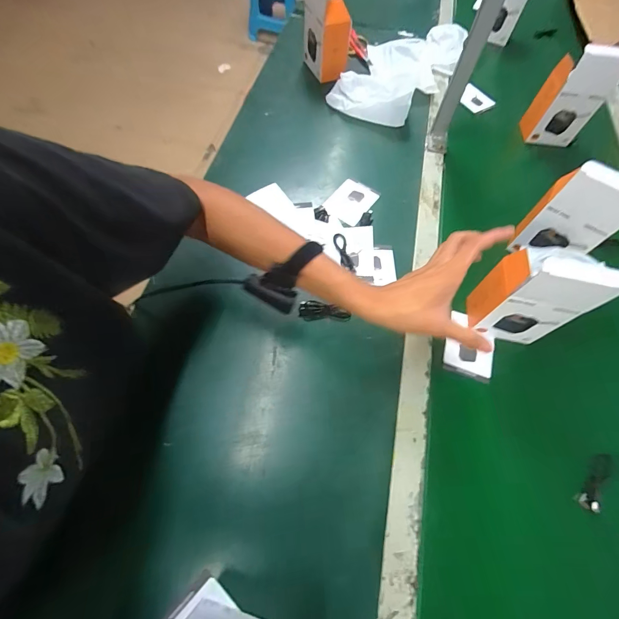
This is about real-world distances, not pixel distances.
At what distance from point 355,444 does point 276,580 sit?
0.165m

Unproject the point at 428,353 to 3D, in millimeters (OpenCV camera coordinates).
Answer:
(171, 64, 465)

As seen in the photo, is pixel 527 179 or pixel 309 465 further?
pixel 527 179

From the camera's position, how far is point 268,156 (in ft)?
2.125

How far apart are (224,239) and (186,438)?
244mm

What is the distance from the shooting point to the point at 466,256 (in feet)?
1.169

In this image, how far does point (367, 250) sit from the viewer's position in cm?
53.9

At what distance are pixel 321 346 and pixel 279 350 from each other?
0.197 feet

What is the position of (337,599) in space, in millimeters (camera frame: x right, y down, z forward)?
(30, 307, 344)

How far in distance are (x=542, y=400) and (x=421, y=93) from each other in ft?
2.129

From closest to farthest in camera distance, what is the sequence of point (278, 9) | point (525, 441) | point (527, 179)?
point (525, 441)
point (527, 179)
point (278, 9)

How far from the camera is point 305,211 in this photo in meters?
0.551

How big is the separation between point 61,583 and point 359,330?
0.433 metres

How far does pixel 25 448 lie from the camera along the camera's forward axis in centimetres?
19.6

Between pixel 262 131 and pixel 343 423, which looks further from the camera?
pixel 262 131

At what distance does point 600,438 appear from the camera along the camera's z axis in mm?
456

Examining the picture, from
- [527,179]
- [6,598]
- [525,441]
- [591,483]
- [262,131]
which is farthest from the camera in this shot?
[527,179]

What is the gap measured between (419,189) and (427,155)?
0.097m

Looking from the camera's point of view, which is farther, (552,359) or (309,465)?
(552,359)

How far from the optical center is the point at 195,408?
419 mm

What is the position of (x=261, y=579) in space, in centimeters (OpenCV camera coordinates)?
(-5.1, 28.9, 35.1)

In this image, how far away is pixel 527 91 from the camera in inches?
30.46

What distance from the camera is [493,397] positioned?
0.538 m
